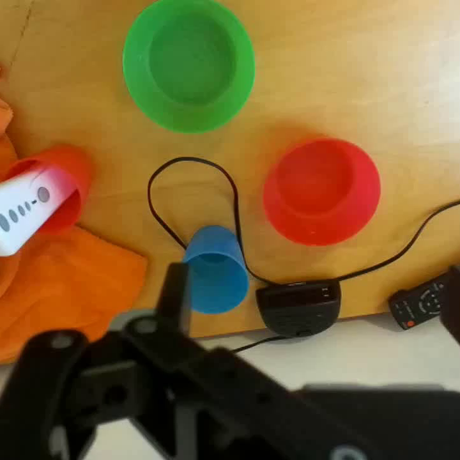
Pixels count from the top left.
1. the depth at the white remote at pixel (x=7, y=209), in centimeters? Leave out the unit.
39.6
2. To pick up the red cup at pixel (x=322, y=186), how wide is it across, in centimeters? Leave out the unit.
12.5
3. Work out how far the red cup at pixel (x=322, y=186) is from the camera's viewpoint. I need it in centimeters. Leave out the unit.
52.2
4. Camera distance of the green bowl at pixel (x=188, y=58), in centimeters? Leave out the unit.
45.8
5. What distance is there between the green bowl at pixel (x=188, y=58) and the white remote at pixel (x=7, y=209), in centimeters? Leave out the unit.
22.0
